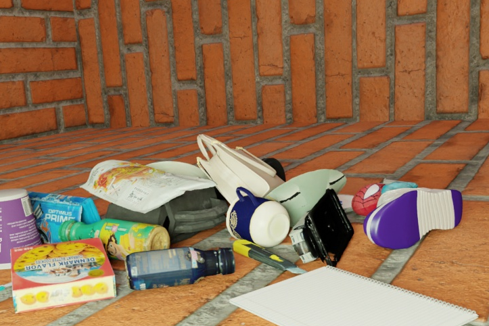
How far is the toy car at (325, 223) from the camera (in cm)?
101.9
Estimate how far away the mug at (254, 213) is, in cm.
106.7
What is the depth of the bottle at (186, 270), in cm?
91.2
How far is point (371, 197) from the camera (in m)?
1.161
